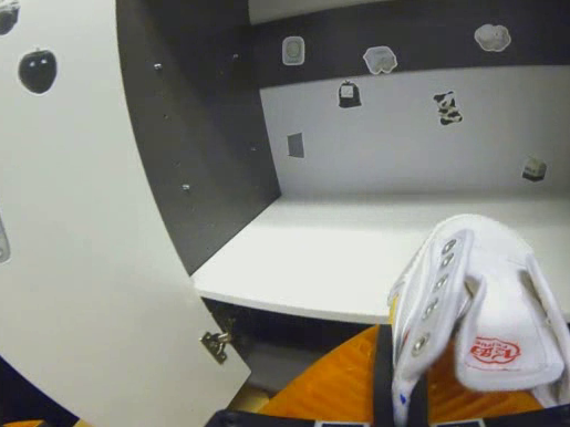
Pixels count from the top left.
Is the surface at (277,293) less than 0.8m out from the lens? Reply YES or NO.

YES

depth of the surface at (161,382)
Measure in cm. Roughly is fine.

Approximately 34cm

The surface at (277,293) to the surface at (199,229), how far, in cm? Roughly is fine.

Approximately 14cm

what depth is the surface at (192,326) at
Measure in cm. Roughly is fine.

Approximately 40cm

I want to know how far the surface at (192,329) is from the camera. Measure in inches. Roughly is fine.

Approximately 16in

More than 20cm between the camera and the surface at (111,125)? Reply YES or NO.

YES

